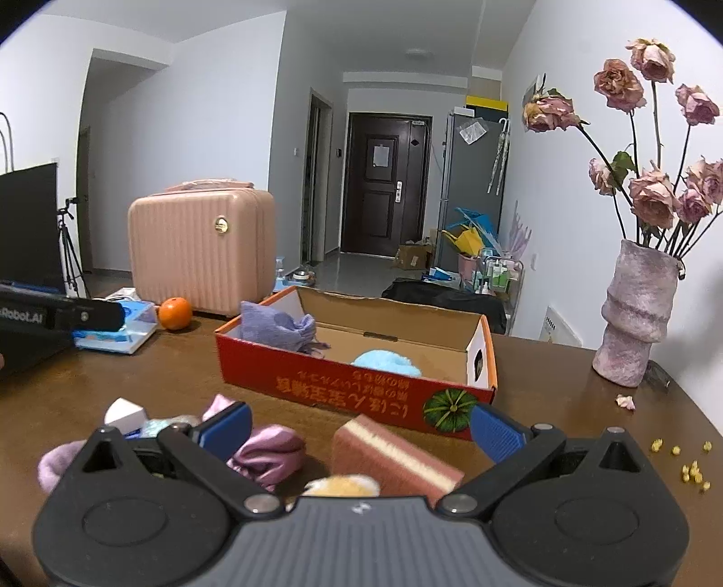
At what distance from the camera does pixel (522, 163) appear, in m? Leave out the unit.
2.019

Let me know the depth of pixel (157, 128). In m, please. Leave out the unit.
2.540

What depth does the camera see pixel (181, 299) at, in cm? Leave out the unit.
54.5

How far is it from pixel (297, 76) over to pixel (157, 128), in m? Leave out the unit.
1.533

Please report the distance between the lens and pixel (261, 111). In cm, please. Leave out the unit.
235.8

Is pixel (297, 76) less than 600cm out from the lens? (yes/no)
yes

